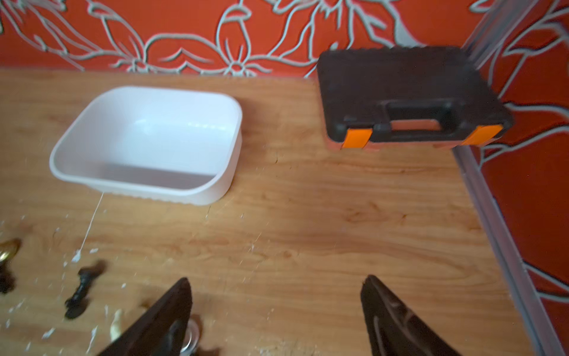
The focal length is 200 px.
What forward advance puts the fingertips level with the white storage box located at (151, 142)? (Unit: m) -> 0.274 meters
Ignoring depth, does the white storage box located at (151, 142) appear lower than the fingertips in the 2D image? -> no
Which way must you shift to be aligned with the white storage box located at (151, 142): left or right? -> left
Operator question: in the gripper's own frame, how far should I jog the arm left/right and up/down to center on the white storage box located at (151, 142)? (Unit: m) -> 0.227 meters left / 0.024 meters down
